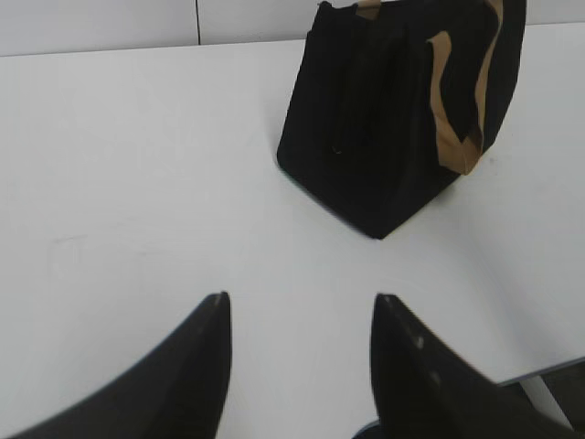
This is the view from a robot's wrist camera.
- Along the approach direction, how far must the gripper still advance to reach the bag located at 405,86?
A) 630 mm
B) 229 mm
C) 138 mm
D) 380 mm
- B)
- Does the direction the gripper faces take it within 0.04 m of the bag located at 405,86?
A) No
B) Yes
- A)
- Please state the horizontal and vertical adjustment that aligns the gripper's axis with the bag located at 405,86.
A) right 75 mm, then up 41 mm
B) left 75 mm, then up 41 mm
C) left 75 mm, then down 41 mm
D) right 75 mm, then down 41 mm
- A)
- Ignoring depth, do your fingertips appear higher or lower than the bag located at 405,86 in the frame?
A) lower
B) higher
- A)
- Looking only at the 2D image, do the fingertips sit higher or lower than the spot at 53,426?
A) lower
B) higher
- B)
